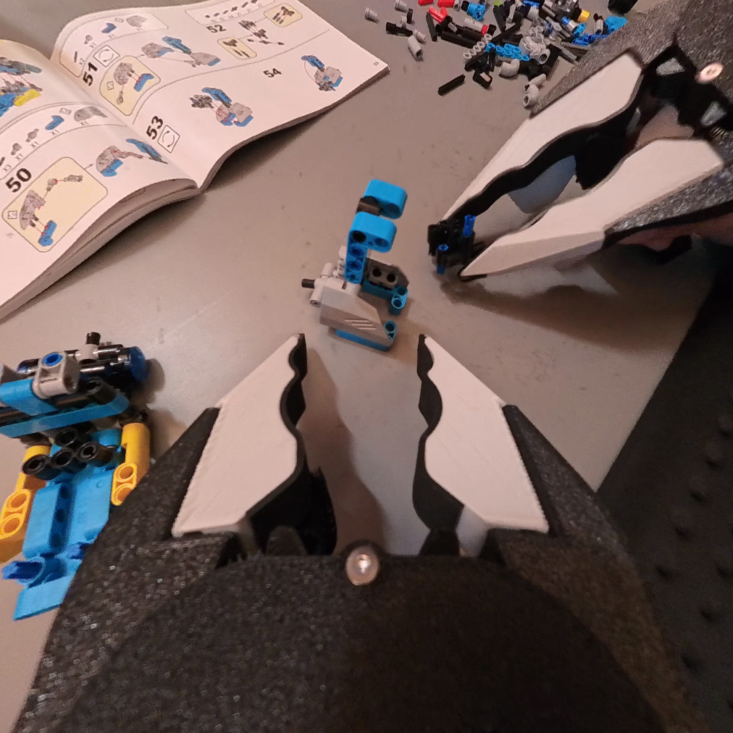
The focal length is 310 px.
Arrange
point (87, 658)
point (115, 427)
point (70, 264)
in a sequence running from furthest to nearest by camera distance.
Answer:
point (70, 264) > point (115, 427) > point (87, 658)

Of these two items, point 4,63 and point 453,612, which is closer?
point 453,612

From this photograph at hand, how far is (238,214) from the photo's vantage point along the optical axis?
7.08 inches

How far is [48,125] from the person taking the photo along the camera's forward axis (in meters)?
0.153

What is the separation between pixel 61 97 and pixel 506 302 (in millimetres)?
270

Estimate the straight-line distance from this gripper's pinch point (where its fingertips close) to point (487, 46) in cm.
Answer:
30.3

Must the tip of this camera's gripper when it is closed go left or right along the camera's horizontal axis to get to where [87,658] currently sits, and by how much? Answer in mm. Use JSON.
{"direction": "left", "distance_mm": 40}

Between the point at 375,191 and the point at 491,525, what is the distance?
0.106 m

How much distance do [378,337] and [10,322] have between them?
17.1 centimetres

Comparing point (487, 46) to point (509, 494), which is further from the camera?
point (487, 46)

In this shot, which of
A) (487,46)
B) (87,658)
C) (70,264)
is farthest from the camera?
(487,46)

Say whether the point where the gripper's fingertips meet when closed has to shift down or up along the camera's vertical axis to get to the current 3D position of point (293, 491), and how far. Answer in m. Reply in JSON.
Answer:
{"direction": "down", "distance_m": 0.043}

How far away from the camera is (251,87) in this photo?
20.0 centimetres

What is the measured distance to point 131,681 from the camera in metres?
0.040

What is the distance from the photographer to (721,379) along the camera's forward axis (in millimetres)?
177

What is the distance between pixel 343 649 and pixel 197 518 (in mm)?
38

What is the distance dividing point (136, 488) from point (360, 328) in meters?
0.107

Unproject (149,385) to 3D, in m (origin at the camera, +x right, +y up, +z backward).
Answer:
(-0.102, -0.009, -0.144)

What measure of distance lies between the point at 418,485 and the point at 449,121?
0.271m

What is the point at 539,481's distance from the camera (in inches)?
2.76

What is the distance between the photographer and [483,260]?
16.0 cm

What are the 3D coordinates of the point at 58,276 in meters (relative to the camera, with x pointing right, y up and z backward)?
(-0.149, 0.044, -0.149)

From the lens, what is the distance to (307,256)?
0.179m

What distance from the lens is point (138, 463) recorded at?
0.119 metres

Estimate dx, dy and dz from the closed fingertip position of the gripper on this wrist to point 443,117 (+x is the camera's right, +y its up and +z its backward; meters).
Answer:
(0.059, 0.175, -0.082)

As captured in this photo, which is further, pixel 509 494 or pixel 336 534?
pixel 336 534

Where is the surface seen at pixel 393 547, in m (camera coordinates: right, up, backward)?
(0.012, -0.082, -0.140)
